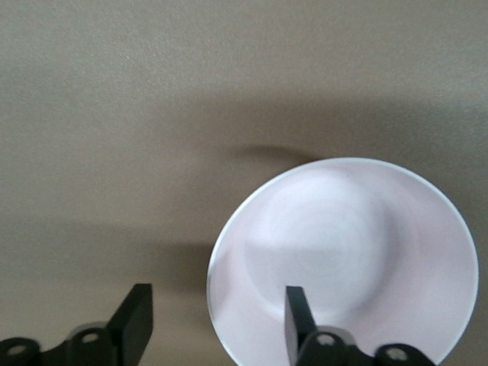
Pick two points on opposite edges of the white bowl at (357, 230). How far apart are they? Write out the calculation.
Physical size ~ 11.9 cm
Edges: (207, 289), (473, 246)
Apparent size = sqrt((473 - 207)**2 + (289 - 246)**2) = 269 px
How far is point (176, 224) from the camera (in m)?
0.21
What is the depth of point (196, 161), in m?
0.20
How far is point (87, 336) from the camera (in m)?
0.11
